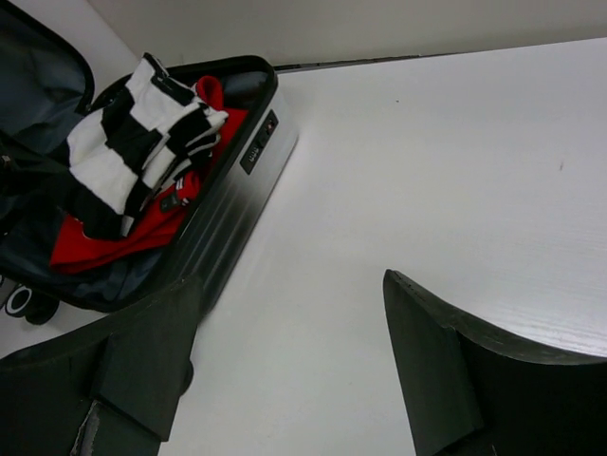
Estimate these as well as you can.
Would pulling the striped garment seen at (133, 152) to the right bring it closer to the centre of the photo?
Yes.

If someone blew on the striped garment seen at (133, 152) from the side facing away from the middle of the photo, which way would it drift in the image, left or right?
Right.

